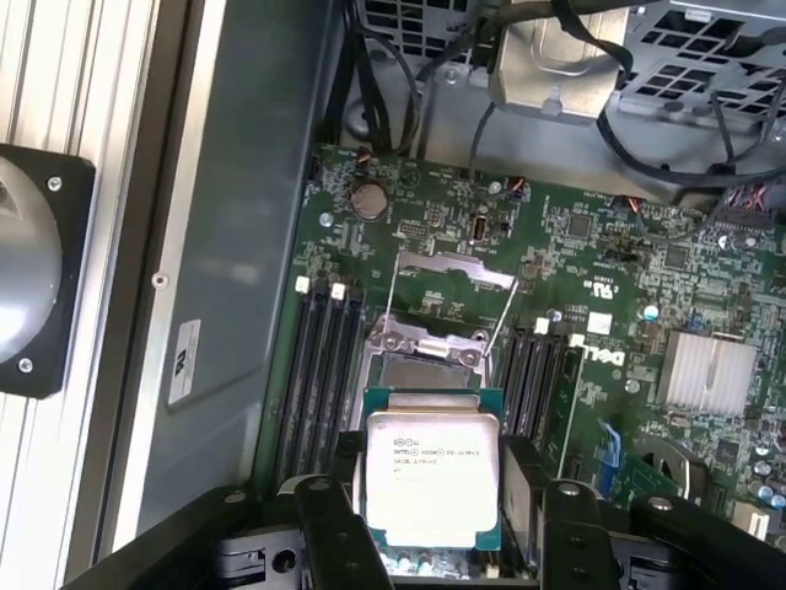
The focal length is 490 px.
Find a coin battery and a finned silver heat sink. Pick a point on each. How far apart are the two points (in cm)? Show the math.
Coin battery: at (371, 200), depth ≈ 28.0 cm
Finned silver heat sink: at (706, 369), depth ≈ 27.1 cm
Difference across the image ≈ 21.2 cm
Depth difference = 28.0 - 27.1 = 0.9 cm
Straight-line distance = √(difference across the image² + depth difference²) = √(21.2² + 0.9²) = 21.2 cm
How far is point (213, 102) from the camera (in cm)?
14.2
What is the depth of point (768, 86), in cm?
24.8
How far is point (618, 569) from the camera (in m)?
0.079
